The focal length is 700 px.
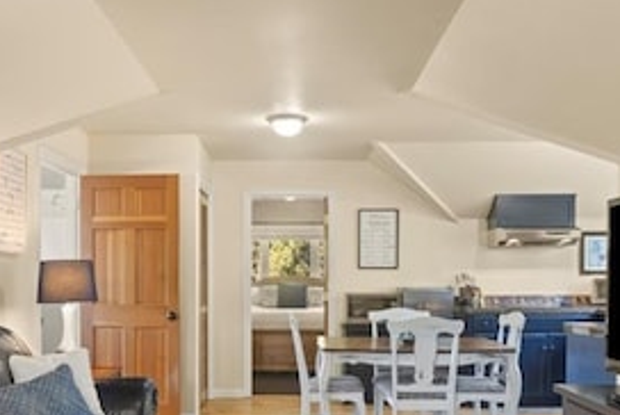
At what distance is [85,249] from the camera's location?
564cm

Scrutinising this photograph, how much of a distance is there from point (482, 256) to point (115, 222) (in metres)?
3.83

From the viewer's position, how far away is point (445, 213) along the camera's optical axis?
736 centimetres

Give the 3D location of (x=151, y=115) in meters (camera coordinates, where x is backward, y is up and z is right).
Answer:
(-5.26, 0.66, -1.17)

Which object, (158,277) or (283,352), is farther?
(283,352)

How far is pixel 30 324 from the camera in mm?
4717

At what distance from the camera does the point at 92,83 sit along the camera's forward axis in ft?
12.5

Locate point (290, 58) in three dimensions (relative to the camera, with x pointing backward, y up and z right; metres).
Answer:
(-3.84, 0.77, -0.11)

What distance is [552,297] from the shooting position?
7.28m

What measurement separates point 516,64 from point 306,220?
24.2 ft

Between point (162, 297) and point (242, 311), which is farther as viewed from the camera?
point (242, 311)

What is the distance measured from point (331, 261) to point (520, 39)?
4.50 metres

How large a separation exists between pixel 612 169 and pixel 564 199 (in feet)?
1.63

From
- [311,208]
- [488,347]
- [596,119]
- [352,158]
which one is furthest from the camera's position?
[311,208]

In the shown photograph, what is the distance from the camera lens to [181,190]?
19.9 ft

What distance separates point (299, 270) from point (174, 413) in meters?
5.25

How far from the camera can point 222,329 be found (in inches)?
277

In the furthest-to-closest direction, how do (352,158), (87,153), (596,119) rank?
(352,158), (87,153), (596,119)

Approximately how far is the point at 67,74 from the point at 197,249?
274 centimetres

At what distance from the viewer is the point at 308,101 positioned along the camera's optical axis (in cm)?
484

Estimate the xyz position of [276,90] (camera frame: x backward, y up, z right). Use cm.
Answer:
(-455, 72, -21)

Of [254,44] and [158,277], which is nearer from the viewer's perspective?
[254,44]

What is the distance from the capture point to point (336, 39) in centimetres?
353
